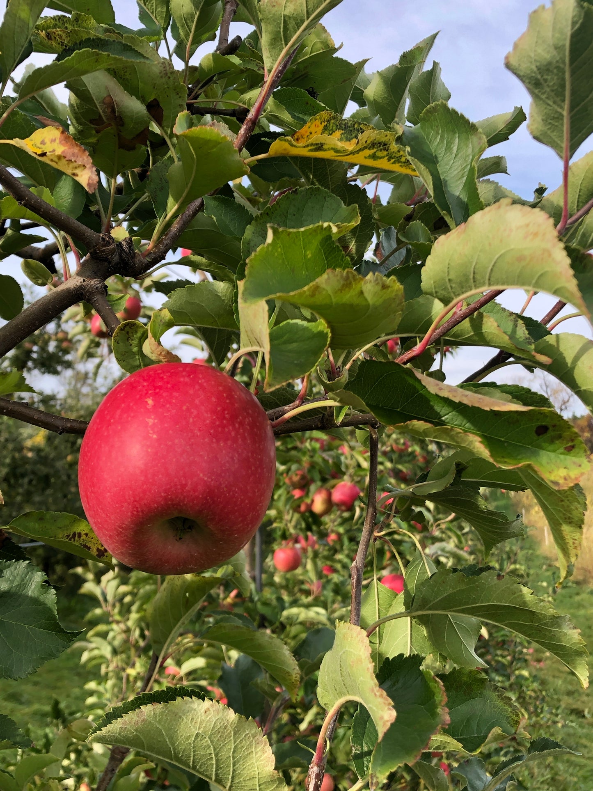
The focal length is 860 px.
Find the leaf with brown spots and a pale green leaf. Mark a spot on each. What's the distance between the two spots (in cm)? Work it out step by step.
Leaf with brown spots: pixel (61, 534), depth ≈ 43.4 cm
Pale green leaf: pixel (442, 163), depth ≈ 34.7 cm
Gap across the image ≈ 24.2 cm
Depth gap = 43.4 - 34.7 = 8.7 cm
Straight-line distance = √(gap across the image² + depth gap²) = √(24.2² + 8.7²) = 25.7 cm
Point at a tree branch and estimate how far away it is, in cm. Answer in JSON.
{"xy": [366, 532], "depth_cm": 42.5}
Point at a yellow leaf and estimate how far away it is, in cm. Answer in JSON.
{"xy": [344, 143], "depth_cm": 35.7}
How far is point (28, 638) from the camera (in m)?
0.416
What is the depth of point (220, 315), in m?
0.410
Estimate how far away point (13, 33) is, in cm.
39.3
